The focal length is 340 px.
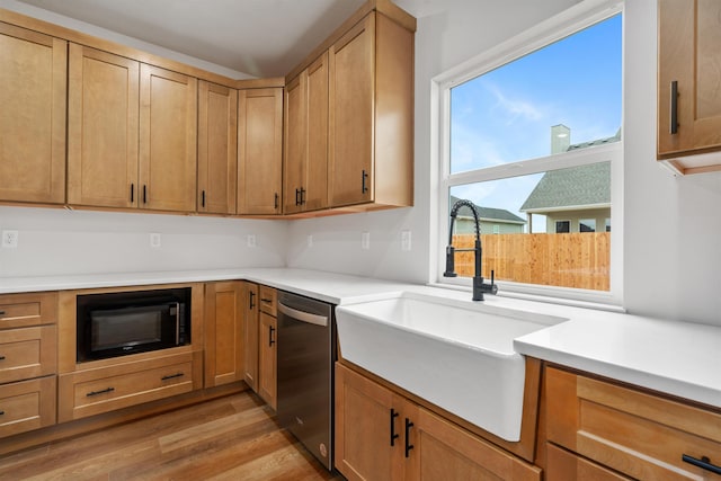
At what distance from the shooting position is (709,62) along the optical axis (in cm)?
78

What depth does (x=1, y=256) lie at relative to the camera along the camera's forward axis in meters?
2.26

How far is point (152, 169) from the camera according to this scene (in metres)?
2.48

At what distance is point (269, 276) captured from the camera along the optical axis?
252cm

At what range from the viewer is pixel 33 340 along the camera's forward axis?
1907 millimetres

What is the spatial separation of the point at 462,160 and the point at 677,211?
1.01 metres

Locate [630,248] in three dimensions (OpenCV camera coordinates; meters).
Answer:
(1.00, 0.03, 1.27)

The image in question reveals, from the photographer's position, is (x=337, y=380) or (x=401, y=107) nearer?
(x=337, y=380)

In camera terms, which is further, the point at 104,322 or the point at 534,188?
the point at 104,322

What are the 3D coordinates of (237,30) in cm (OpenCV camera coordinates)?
(-92, -156, 256)

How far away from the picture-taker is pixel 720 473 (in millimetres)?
624

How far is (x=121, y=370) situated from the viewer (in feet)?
7.05

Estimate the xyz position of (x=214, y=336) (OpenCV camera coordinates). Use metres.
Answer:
(-1.05, 0.69, 2.47)

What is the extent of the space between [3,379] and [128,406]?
0.64 m

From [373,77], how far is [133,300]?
6.63 feet

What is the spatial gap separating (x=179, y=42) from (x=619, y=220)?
10.4 feet

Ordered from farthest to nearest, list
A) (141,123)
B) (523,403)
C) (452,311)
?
(141,123)
(452,311)
(523,403)

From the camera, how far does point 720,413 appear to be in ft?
2.07

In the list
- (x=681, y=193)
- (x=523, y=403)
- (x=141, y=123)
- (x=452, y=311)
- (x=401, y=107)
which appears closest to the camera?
(x=523, y=403)

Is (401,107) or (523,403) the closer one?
(523,403)

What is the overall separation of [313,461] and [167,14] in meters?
3.00

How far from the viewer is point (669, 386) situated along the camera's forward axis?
0.67 m

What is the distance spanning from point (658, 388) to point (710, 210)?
2.51 ft
